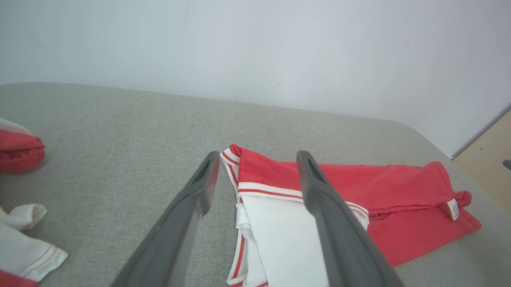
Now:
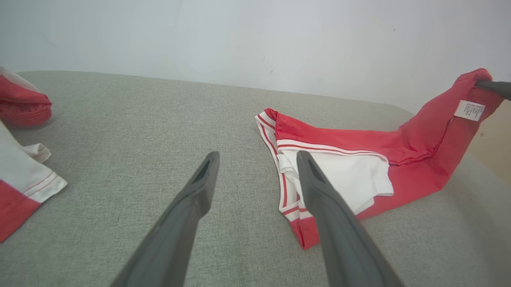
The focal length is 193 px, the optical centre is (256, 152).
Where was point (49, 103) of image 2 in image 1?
[42, 146]
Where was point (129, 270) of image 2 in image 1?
on the gripper
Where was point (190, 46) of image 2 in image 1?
[195, 56]
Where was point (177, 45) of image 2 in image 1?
[181, 54]
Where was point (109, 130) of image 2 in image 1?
[111, 174]
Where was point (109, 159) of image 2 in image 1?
[112, 216]
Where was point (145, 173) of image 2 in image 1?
hidden
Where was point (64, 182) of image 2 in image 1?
[65, 254]
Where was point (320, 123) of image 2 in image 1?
[334, 155]
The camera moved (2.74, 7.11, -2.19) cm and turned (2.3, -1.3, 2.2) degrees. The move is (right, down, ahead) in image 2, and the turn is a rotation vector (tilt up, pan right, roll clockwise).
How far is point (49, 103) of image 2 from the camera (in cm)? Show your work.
In image 1: (42, 146)
Lens distortion: too large to triangulate
Depth ~ 22.2 cm
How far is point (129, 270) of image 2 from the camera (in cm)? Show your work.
In image 1: it moves with the camera, so can't triangulate
Depth ~ 5.1 cm
